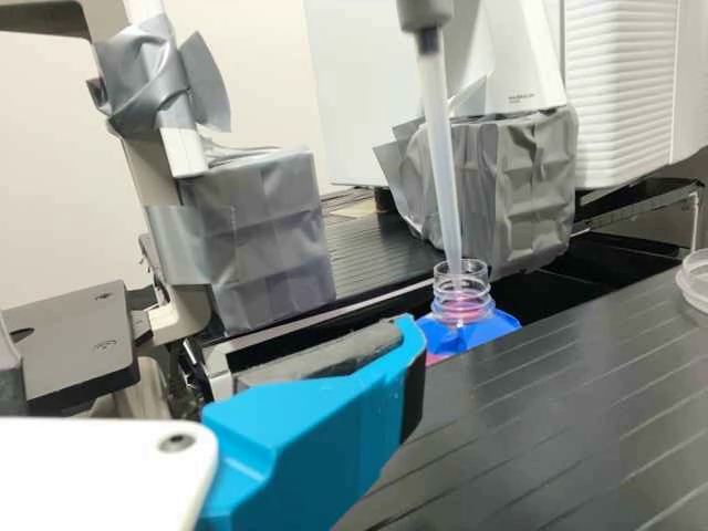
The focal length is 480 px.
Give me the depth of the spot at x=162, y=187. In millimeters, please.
around 305 millimeters
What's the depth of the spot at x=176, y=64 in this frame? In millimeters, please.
around 279 millimeters
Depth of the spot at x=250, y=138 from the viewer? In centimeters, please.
around 95.0 centimeters
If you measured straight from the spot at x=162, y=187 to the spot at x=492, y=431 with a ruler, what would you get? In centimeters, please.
around 23.8 centimeters
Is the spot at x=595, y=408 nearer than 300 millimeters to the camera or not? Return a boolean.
true
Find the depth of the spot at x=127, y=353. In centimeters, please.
around 27.6 centimeters
